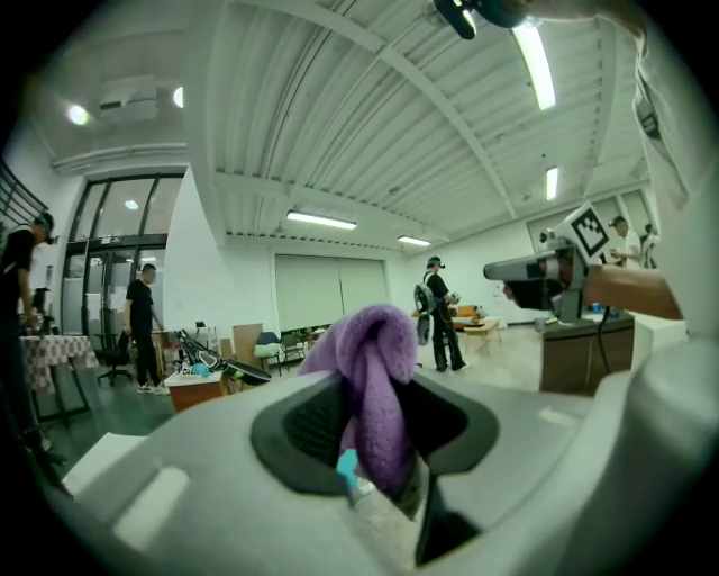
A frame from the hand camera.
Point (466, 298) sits 4.580 m from the camera.
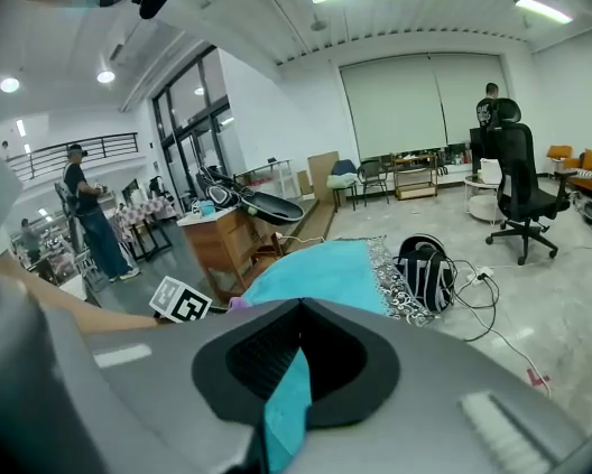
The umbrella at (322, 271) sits 0.466 m from the camera.
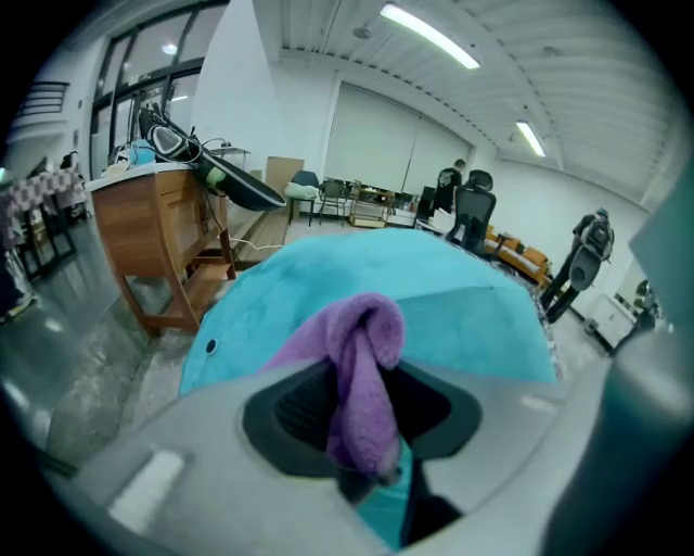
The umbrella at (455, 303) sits 0.175 m from the camera.
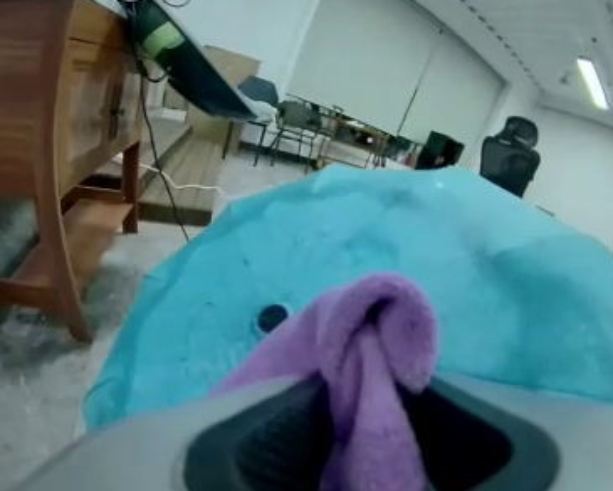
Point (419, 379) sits 0.068 m from the camera.
